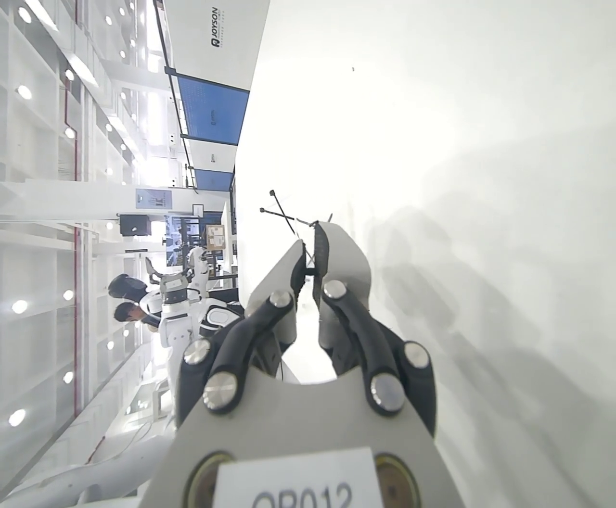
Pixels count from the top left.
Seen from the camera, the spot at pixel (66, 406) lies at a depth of 4.05 meters.
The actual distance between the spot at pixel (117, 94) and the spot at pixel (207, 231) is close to 5.35 meters.
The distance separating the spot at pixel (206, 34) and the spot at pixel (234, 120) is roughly 1.35 meters.
